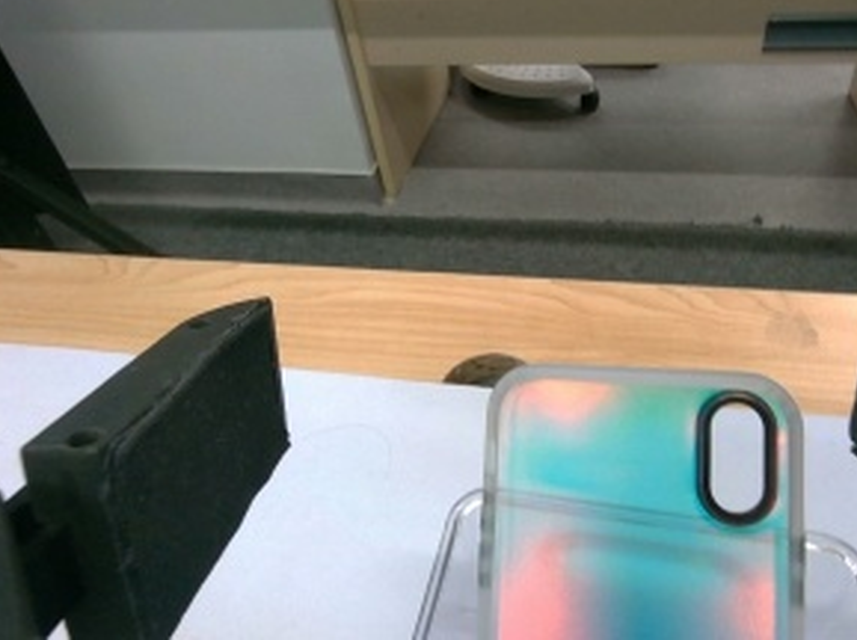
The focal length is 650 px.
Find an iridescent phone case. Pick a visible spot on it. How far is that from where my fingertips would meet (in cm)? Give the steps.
Where the fingertips would meet: pixel (562, 320), depth ≈ 11.2 cm
Iridescent phone case: pixel (624, 558), depth ≈ 15.4 cm
Ahead = object depth − fingertip depth = 15.4 − 11.2 = 4.2 cm
Right of the fingertips ≈ 1.8 cm
Down from the fingertips ≈ 6.0 cm
Total distance = √(ahead² + right² + down²) = √(4.2² + 1.8² + 6.0²) = 7.5 cm
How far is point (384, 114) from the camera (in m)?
1.458
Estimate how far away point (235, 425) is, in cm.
8.1
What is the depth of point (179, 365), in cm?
7.3
